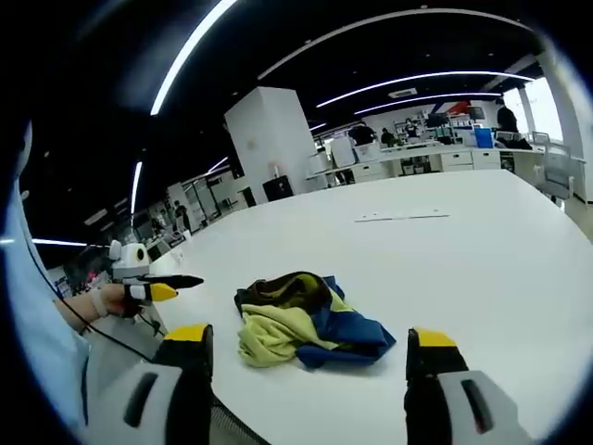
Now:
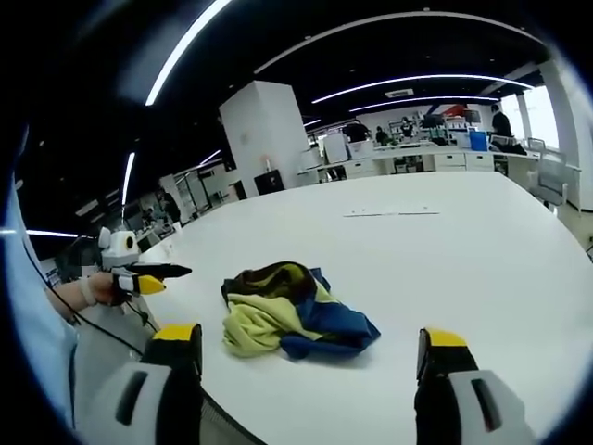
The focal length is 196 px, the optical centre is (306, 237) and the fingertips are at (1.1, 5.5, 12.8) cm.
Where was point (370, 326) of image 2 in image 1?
[385, 334]
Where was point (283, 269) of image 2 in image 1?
[297, 279]
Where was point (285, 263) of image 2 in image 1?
[299, 273]
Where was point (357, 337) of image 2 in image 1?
[373, 346]
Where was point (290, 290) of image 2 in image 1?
[305, 300]
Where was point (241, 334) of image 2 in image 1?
[257, 345]
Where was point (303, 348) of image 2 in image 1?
[319, 357]
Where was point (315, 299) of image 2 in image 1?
[330, 308]
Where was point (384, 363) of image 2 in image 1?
[400, 371]
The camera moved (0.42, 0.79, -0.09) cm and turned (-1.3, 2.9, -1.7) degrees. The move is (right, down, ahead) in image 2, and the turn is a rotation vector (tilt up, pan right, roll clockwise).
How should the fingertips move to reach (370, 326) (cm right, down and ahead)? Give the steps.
In image 1: (385, 334)
Lens distortion: too large to triangulate
Depth: about 21.4 cm
Right of the camera: about 7.8 cm
Down from the camera: about 11.0 cm
From the fingertips = (right, down, depth) - fingertips = (7.8, 11.0, 21.4) - (1.1, 5.5, 12.8) = (6.7, 5.5, 8.6) cm
Between the fingers? no
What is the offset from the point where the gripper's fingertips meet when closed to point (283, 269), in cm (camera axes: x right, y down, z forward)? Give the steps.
In image 1: (297, 279)
Lens distortion: small
With the camera's turn undone = (297, 279) rotated by (1.3, -2.9, 1.7) degrees = (286, 274)
Parallax in y = 274 - 269 = 5 px, too small to triangulate
Depth: about 28.4 cm
Right of the camera: about -3.5 cm
Down from the camera: about 4.7 cm
From the fingertips = (right, down, depth) - fingertips = (-3.5, 4.7, 28.4) - (1.1, 5.5, 12.8) = (-4.6, -0.8, 15.6) cm
Between the fingers? no
